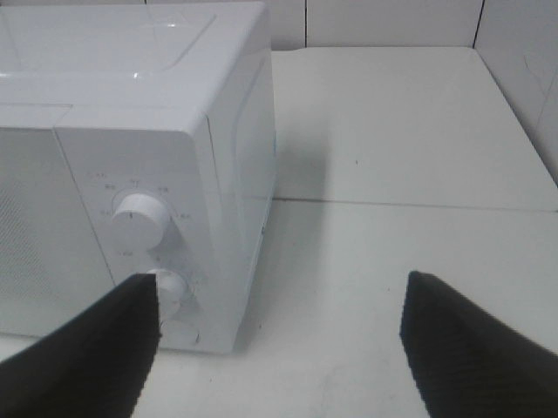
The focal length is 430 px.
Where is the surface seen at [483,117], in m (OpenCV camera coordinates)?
(0.355, -0.129, 0.763)

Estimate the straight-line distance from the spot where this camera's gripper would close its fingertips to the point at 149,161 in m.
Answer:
0.20

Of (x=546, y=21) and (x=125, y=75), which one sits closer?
(x=125, y=75)

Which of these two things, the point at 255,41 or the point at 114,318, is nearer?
the point at 114,318

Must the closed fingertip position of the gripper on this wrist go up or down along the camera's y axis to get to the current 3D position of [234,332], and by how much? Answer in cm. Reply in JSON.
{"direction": "down", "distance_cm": 10.2}

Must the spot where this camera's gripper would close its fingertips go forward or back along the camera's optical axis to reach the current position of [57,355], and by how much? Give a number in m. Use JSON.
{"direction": "back", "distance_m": 0.043}

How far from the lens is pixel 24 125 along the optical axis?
287 millimetres

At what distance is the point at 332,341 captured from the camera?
1.426ft

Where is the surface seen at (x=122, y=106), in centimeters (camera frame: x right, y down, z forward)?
(-10.8, -5.9, 30.3)

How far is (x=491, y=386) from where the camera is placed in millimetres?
77

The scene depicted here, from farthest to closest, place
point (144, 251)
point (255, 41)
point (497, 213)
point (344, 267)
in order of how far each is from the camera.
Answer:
point (497, 213)
point (344, 267)
point (255, 41)
point (144, 251)

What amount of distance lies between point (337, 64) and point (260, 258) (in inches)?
24.14

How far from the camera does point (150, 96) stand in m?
0.32

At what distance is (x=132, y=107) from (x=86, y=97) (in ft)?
0.14

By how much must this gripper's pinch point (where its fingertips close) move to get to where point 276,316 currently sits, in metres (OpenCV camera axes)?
(-0.002, 0.100, 0.341)

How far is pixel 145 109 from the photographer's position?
0.30 meters

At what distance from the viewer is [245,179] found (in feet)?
1.39

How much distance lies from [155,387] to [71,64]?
0.977 feet

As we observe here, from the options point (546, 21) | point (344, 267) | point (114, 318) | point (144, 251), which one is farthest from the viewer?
point (546, 21)

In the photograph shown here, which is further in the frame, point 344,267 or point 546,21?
point 546,21

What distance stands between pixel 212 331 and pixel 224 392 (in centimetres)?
5.7

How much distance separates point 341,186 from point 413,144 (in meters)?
0.17

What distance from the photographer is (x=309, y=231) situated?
1.851 ft

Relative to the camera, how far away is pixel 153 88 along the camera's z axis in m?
0.33

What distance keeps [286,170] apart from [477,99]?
0.41 meters

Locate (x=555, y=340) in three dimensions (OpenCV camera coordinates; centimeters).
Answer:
(26.8, 14.4, 42.5)

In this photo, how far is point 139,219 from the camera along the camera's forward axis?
29.8 cm
